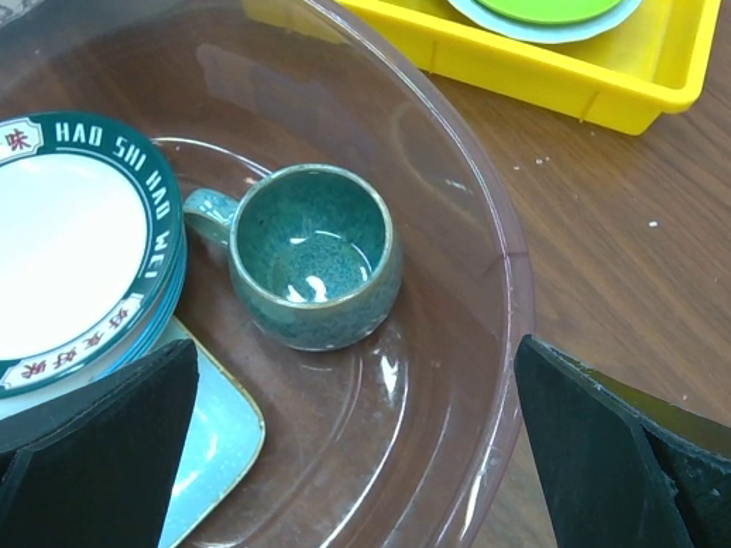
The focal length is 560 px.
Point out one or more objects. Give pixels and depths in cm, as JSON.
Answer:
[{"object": "dark teal mug", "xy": [313, 254], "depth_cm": 38.9}, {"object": "yellow tray", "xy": [575, 85], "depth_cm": 40.2}, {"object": "mint-green tray", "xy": [201, 461], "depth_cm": 33.0}, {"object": "plastic bin", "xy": [507, 269], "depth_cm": 22.9}]

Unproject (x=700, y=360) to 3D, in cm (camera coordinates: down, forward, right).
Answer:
(5.9, 37.5, 22.8)

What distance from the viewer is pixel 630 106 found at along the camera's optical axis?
1.322 ft

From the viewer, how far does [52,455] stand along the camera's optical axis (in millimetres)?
79

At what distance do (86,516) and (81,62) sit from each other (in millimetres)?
371

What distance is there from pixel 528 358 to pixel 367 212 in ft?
0.698

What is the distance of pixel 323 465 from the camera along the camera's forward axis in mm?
351

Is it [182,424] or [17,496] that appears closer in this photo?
[17,496]

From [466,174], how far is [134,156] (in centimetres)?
23.2

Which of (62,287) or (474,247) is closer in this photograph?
(474,247)

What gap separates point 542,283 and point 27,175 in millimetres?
363

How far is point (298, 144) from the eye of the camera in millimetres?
392

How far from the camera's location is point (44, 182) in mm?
370

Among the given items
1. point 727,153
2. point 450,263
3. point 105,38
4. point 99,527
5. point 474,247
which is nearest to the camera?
point 99,527

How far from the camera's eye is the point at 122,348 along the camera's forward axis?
1.012ft

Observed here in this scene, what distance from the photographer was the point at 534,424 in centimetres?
13.4

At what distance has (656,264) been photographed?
1.313 feet

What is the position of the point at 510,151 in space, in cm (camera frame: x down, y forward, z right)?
(-9.5, 43.3, 11.2)
